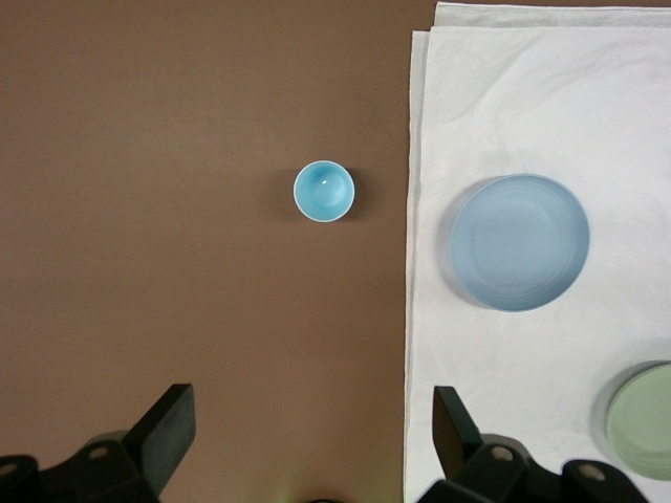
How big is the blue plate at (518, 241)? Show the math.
True span ≈ 20.2 cm
Opposite edges: (447, 242), (588, 242)
Span in the image = 588 − 447 = 141 px
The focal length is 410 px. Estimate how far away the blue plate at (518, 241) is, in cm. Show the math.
Distance = focal length × true span ÷ span in the image = 410 × 20.2 ÷ 141 = 58.7 cm
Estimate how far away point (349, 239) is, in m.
0.603
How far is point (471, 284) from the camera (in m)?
0.595
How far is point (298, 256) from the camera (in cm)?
61.0
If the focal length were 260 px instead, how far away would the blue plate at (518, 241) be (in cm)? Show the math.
Distance = focal length × true span ÷ span in the image = 260 × 20.2 ÷ 141 = 37.2 cm
